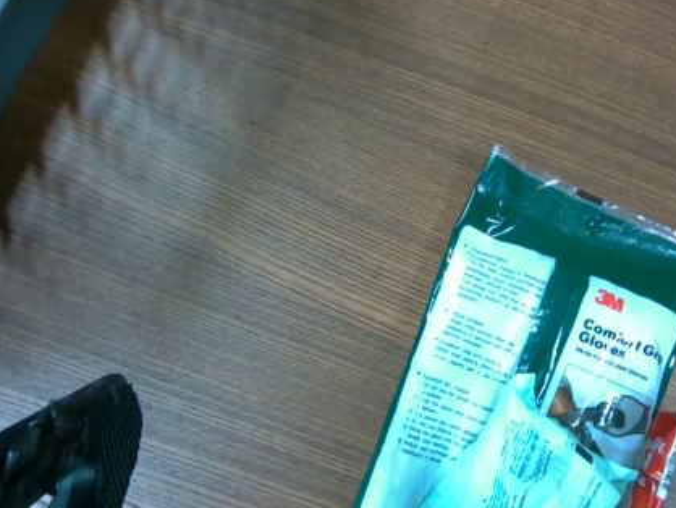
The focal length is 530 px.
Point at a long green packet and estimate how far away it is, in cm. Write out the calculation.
Location: (568, 280)
Edges: (421, 324), (657, 408)
Apparent size = sqrt((657 - 421)^2 + (408 - 324)^2) = 251 px
Actual size ≈ 12.7 cm
Depth = focal length * actual size / apparent size = 530 * 12.7 / 251 = 26.8 cm
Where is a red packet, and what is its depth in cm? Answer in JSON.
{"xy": [650, 486], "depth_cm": 24.1}
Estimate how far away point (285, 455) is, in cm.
25.8
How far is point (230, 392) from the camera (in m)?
0.261
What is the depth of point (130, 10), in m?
0.289
